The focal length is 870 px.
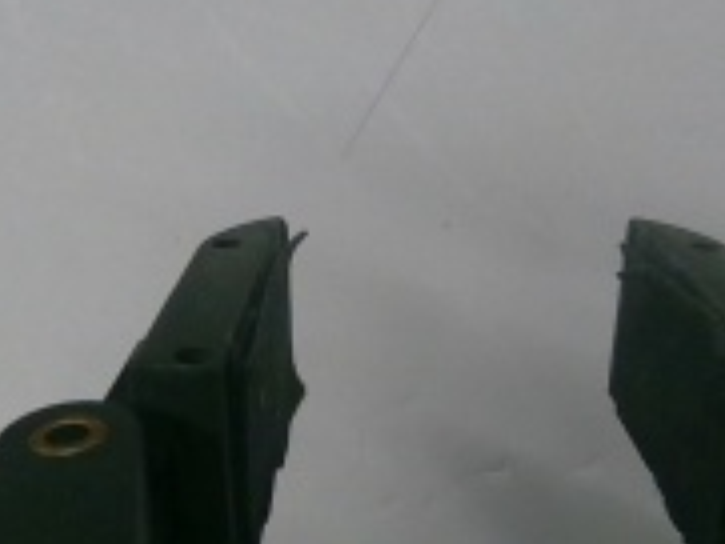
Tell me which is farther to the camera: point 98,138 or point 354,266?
point 98,138

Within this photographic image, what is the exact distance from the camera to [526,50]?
0.570ft

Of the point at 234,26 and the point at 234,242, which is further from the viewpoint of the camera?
the point at 234,26

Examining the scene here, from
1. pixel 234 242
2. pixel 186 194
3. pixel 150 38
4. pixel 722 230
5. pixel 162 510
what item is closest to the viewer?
pixel 162 510

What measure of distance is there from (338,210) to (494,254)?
0.03 metres

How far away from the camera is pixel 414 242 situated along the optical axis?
0.521ft

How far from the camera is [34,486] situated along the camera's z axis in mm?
65

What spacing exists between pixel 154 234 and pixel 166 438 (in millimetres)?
104

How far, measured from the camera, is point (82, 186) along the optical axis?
185mm

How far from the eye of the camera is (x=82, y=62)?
0.664 feet

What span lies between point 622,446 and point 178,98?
0.384 ft

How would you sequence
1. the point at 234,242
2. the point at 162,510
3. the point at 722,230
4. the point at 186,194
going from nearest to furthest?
1. the point at 162,510
2. the point at 234,242
3. the point at 722,230
4. the point at 186,194

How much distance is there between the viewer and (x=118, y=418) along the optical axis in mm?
73

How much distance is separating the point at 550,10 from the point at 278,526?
0.374 feet

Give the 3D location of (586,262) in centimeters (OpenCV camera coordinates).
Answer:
(3.9, -0.2, 14.9)

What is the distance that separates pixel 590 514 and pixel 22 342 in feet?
0.36

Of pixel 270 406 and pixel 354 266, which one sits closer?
pixel 270 406

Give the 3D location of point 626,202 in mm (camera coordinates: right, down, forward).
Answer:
(47, -12, 152)

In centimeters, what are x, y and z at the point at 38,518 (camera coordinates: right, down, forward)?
(-2.3, 1.7, 6.2)

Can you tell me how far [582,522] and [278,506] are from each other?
0.05 metres

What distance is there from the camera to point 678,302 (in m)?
0.09

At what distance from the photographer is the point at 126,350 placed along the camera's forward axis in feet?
0.53

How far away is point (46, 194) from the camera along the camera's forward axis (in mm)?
186
